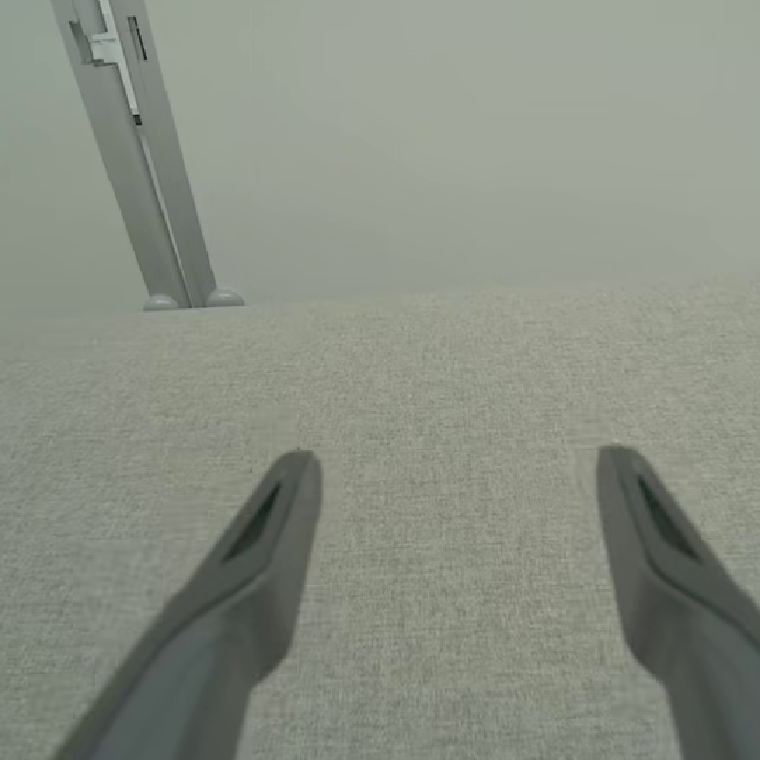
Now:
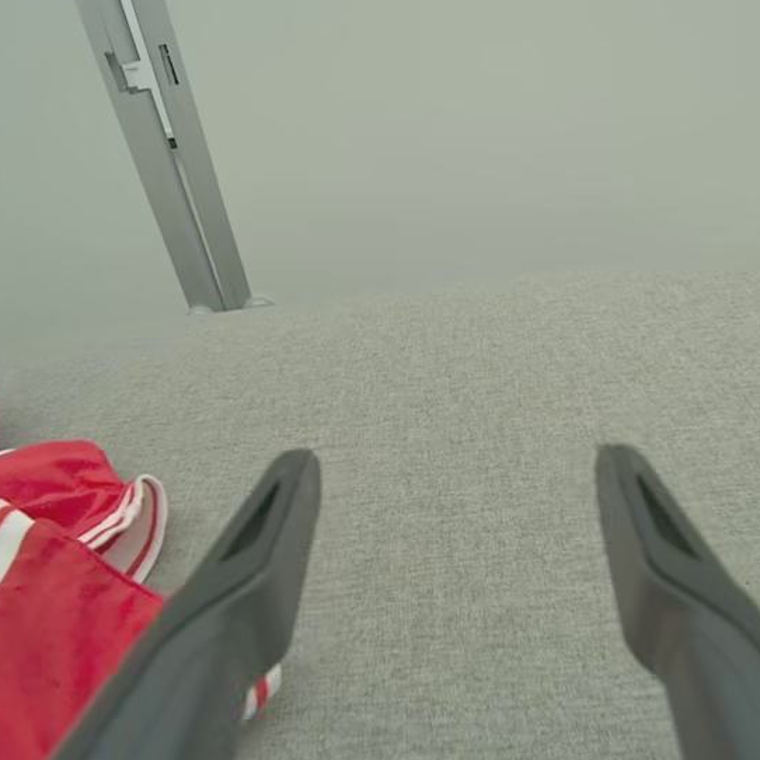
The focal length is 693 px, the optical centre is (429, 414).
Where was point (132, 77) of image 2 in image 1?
[98, 50]
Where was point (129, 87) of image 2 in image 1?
[94, 60]
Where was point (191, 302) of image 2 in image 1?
[151, 291]
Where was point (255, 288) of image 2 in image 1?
[221, 279]
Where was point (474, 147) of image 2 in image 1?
[458, 147]
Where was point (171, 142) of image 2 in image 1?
[136, 118]
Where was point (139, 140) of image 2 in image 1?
[102, 116]
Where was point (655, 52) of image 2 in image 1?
[650, 60]
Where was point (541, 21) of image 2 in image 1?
[534, 20]
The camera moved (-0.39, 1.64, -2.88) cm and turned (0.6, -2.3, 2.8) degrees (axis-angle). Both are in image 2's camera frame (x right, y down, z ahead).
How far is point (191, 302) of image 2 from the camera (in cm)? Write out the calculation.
Match in image 1: (151, 291)
Lens distortion: small
With the camera's turn undone = (151, 291) rotated by (-0.6, 2.3, -2.8) degrees = (178, 313)
Disparity in x = 178 - 191 = -13 px
Pixels from centre = 178 - 429 = -251 px
Depth = (focal length × move right - pixels from centre × move ahead) / disparity = (693 × (-0.39) - (-251) × (-2.88)) / (-13) = (-270.27 - 722.88) / (-13) = -993.15 / (-13) = 76.4 cm
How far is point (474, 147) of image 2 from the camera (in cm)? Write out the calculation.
Match in image 1: (458, 147)
Lens distortion: small
With the camera's turn undone = (458, 147) rotated by (-0.6, 2.3, -2.8) degrees = (473, 153)
Disparity in y = 153 - 147 = 6 px, too small to triangulate
Depth by eye ≈ 69.9 cm
